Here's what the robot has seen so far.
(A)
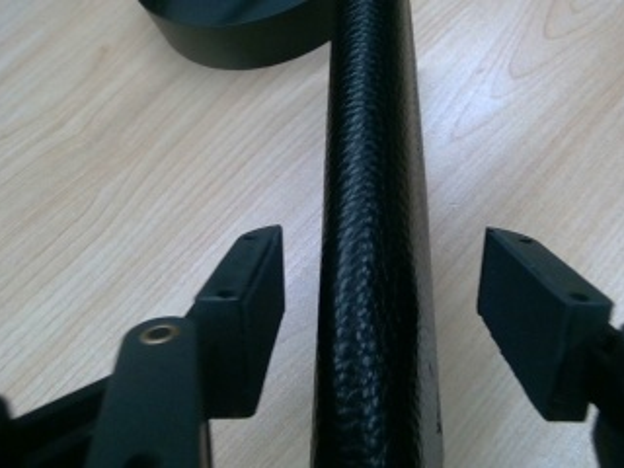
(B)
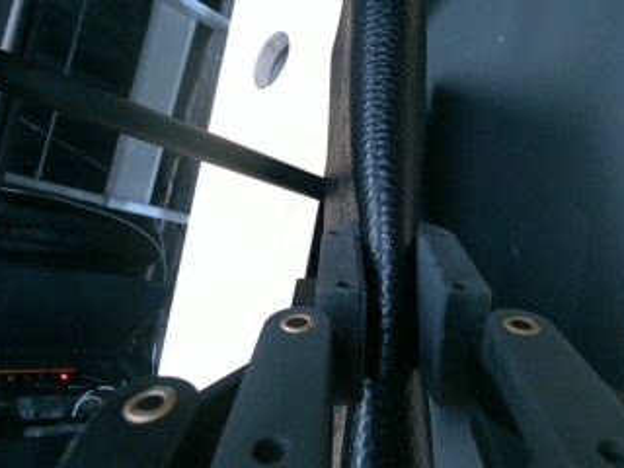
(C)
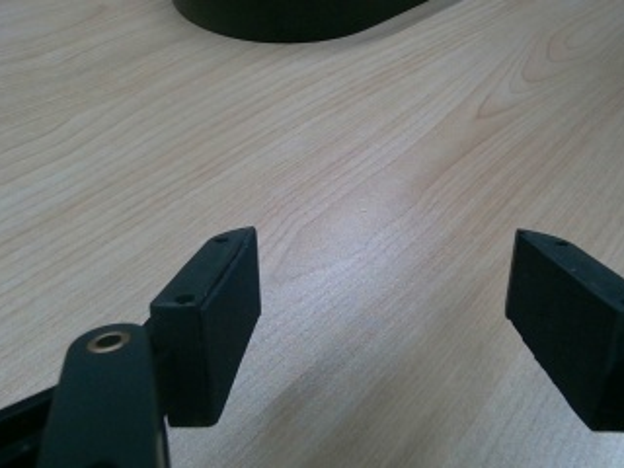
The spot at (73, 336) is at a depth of 13cm.
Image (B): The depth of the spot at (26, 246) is 141cm.
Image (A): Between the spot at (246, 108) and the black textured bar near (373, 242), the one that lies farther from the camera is the spot at (246, 108).
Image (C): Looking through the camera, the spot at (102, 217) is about 16cm away.
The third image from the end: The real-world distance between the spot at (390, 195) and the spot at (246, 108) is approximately 16cm.
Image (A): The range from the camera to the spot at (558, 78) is 19cm.
